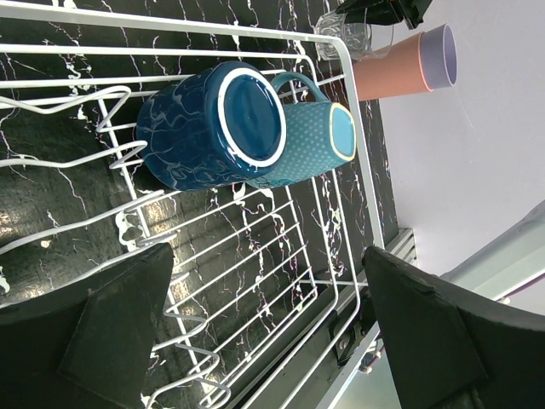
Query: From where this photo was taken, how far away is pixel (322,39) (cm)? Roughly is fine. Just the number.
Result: 31
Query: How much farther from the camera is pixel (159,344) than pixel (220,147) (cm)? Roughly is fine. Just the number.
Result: 7
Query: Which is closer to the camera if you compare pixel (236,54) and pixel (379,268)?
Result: pixel (379,268)
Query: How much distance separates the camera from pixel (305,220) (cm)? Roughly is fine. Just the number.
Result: 46
